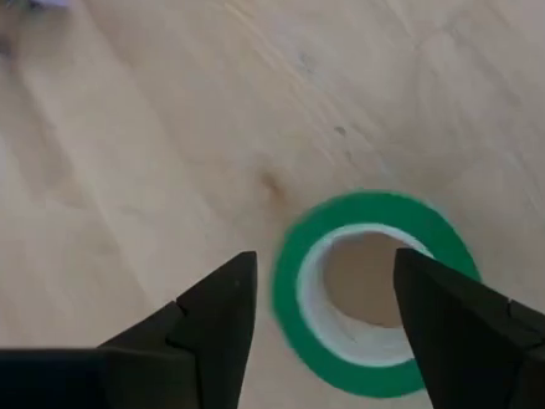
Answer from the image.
in the cam frame, jaws up or down toward the green tape roll at (374,295)
Options: down | up
-> down
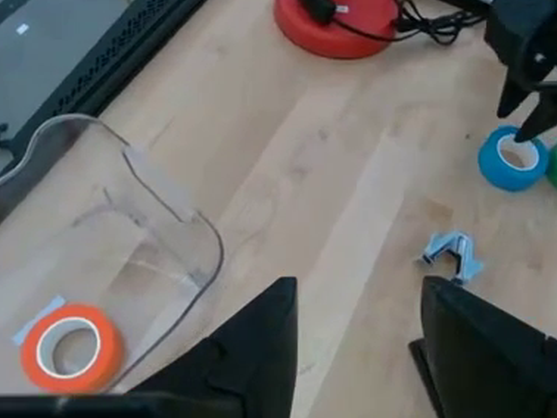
in the cam frame, jaws up or down toward the orange tape at (68,348)
Options: up | down
-> down
